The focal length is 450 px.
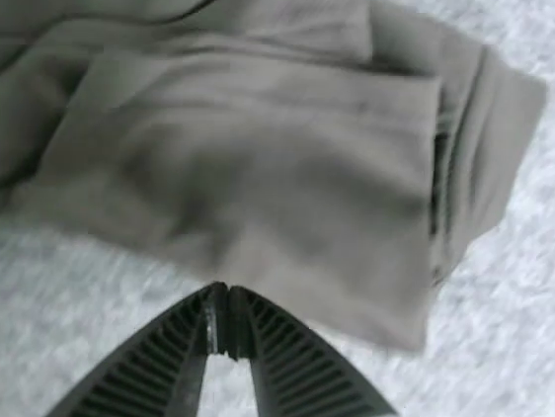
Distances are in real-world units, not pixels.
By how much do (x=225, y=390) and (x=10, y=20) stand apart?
153 mm

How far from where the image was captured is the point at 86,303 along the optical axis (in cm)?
16.4

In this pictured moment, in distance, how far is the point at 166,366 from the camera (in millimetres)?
94

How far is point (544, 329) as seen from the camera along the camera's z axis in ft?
0.552

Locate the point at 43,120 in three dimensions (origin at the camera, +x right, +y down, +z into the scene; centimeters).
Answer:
(-7.6, -2.9, 14.5)

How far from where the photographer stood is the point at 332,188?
0.144 m

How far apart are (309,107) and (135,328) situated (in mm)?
101

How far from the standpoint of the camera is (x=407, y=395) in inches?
6.61

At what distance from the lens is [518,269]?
0.548ft

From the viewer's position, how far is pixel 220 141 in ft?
0.486

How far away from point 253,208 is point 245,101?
0.036 metres

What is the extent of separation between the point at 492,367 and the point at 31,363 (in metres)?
0.171

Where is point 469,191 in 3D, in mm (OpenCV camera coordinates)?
(60, -5, 141)

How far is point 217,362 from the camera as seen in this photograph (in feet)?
0.546

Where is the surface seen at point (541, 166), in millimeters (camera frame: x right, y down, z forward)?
(96, -15, 166)

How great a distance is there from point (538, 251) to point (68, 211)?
0.546 feet

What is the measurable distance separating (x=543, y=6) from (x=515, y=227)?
0.080m

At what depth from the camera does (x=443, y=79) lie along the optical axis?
142mm
